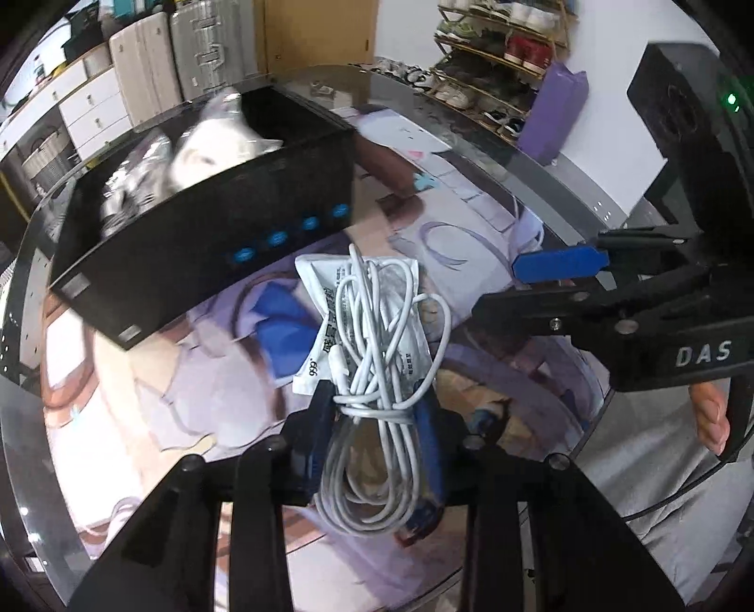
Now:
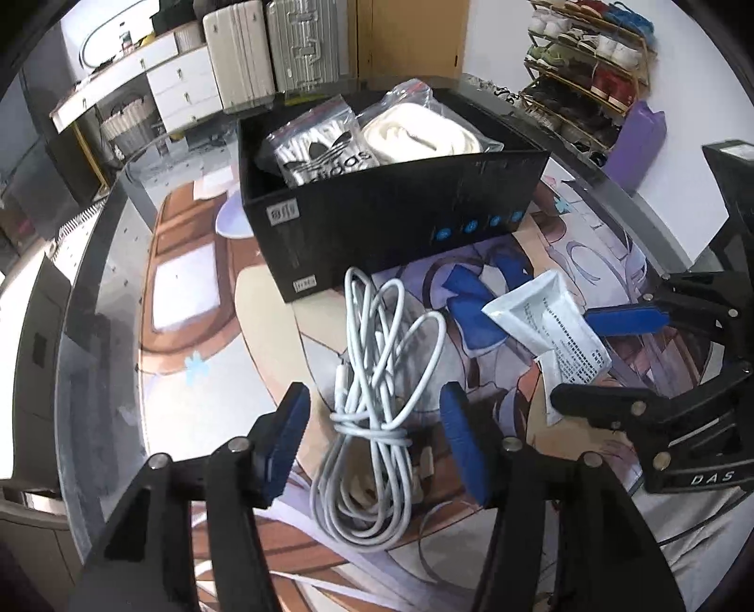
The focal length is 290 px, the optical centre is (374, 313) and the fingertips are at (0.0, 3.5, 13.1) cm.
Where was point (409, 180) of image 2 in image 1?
[177, 216]
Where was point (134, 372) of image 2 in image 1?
[45, 427]
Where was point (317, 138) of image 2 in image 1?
[130, 184]
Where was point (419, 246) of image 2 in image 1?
[227, 272]
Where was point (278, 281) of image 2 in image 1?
[110, 336]
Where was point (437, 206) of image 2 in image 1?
[221, 231]
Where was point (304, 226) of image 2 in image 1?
[101, 290]
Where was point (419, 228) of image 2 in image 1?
[213, 256]
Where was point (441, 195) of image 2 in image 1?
[220, 219]
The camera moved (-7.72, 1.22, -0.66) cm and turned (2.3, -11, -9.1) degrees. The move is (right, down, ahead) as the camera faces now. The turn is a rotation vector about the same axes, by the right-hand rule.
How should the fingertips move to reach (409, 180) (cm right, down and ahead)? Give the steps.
In image 1: (177, 216)
Lens distortion: too large to triangulate
Estimated depth ≈ 12.4 cm
Right of the camera ≈ 1.6 cm
Down from the camera ≈ -6.2 cm
Offset = (right, down, depth) - fingertips = (1.6, -6.2, 12.4) - (0.0, 3.5, 13.1) = (1.6, -9.7, -0.7) cm
Would the fingertips close on that exact spot? no
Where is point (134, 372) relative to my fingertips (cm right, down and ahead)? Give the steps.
In image 1: (45, 427)
Lens distortion: too large to triangulate
Estimated depth ≈ 13.8 cm
Right of the camera ≈ -15.7 cm
Down from the camera ≈ 3.9 cm
Offset = (right, down, depth) - fingertips = (-15.7, 3.9, 13.8) - (0.0, 3.5, 13.1) = (-15.7, 0.4, 0.7) cm
Would the fingertips close on that exact spot? no
